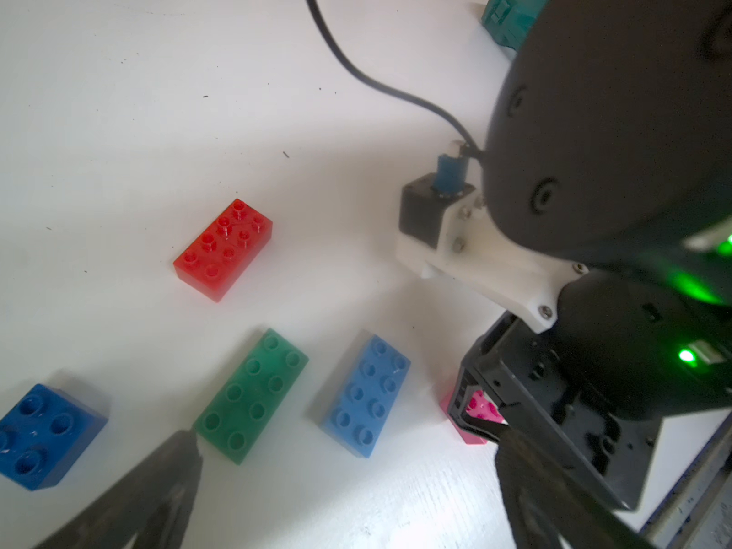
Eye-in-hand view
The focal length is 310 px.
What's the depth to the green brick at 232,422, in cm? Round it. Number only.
16
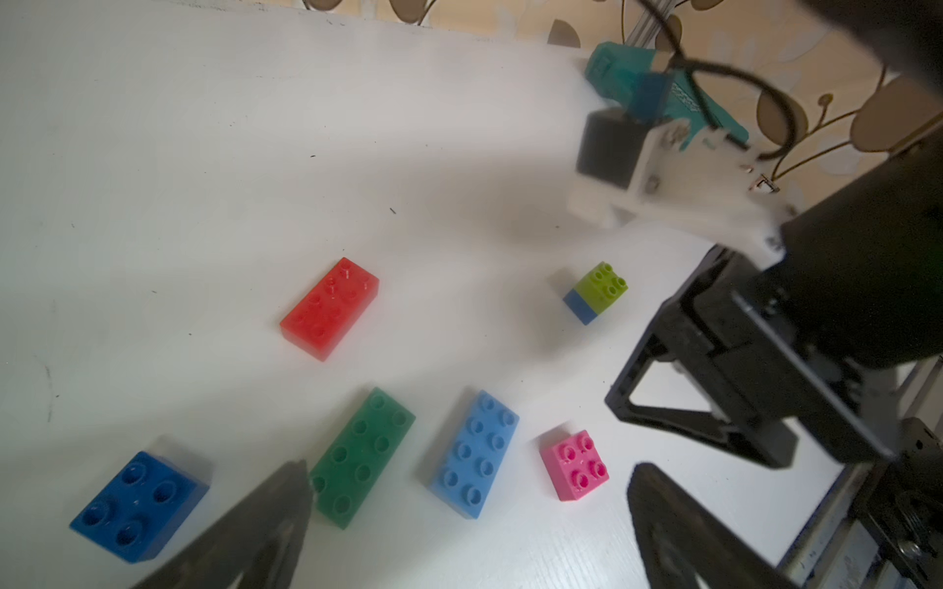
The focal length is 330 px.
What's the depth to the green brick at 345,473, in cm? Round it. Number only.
18
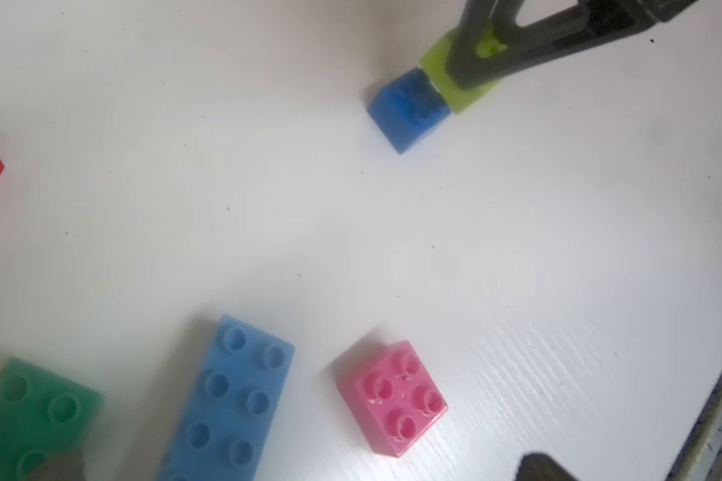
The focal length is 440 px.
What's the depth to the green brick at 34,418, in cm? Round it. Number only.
14
